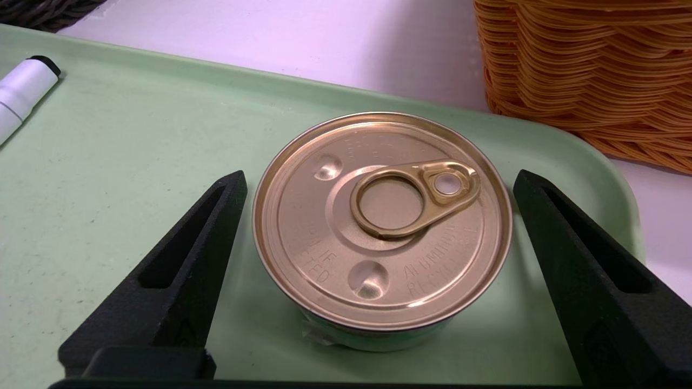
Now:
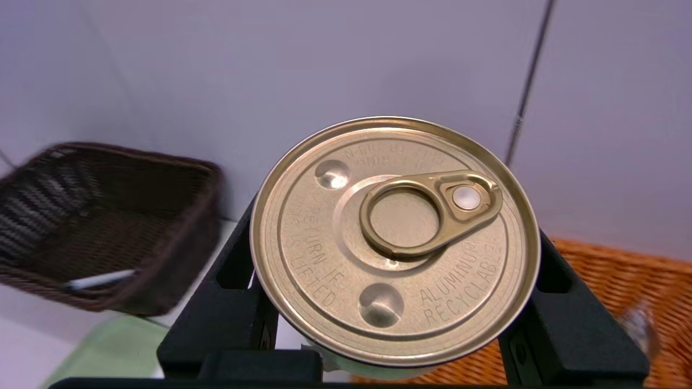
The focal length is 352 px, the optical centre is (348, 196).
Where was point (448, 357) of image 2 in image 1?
on the gripper
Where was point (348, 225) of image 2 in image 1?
moved
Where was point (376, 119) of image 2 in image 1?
moved
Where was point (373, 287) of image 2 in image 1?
moved
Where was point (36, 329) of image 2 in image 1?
out of view
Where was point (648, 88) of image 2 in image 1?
out of view
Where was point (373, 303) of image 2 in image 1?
moved
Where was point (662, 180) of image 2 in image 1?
out of view
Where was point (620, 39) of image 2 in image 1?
out of view
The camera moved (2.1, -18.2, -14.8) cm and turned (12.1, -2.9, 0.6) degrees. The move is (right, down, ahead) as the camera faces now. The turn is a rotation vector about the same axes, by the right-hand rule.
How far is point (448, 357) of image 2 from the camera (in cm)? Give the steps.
Same point in image 1: it moves with the camera, so can't triangulate
Depth by eye ≈ 6.8 cm
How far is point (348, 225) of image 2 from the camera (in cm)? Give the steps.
Same point in image 1: it moved, so can't triangulate
Depth by eye ≈ 8.3 cm
